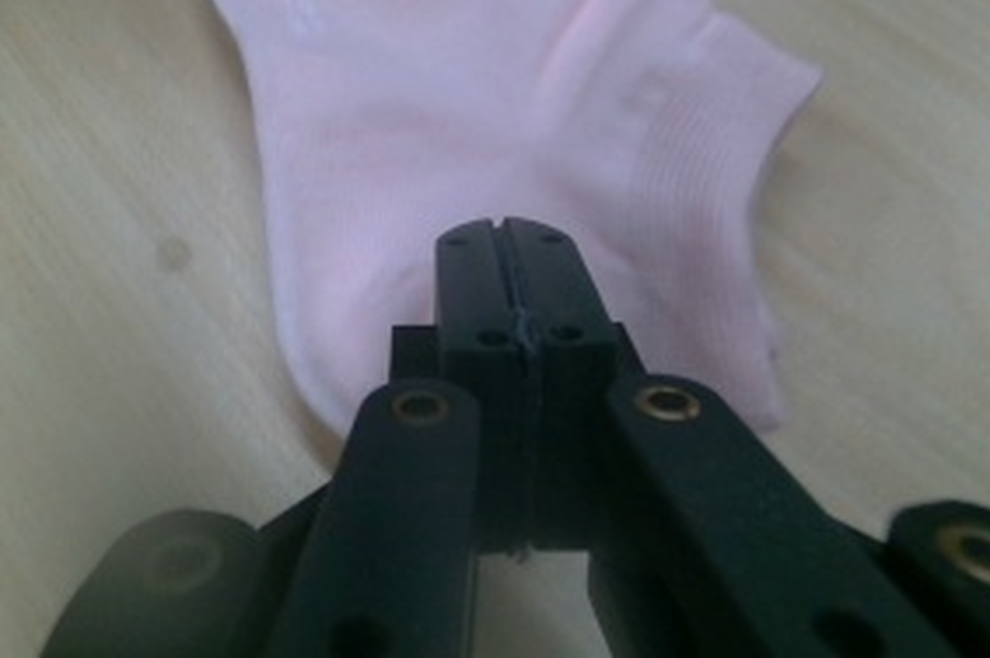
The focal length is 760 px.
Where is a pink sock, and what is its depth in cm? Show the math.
Pixel: (488, 85)
Opposite edges: (255, 124), (787, 119)
Span in the image = sqrt((787 - 255)**2 + (124 - 119)**2) = 532 px
True span ~ 8.0 cm
Distance = focal length * true span / span in the image = 760 * 8.0 / 532 = 11.4 cm
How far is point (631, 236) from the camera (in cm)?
10.2
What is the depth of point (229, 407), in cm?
11.5
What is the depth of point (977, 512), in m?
0.06
